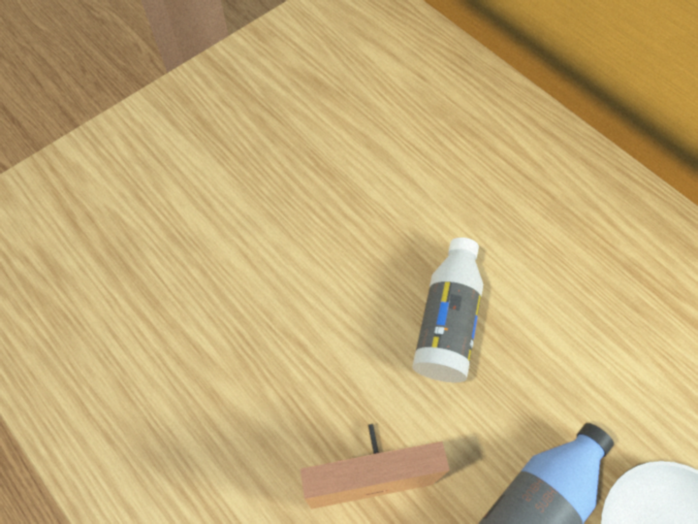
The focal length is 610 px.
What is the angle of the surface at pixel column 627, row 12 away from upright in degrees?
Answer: 0
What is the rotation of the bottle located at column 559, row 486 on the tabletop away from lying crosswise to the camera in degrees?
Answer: 46
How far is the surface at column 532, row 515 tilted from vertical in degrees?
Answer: 77
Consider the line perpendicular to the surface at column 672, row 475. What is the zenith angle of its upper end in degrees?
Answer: 49
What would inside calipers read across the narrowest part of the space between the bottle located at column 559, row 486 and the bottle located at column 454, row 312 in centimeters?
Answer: 8.9
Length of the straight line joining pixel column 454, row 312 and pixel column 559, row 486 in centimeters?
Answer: 17.6
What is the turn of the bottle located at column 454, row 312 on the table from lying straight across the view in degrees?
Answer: 76
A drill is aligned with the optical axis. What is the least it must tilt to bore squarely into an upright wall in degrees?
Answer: 64
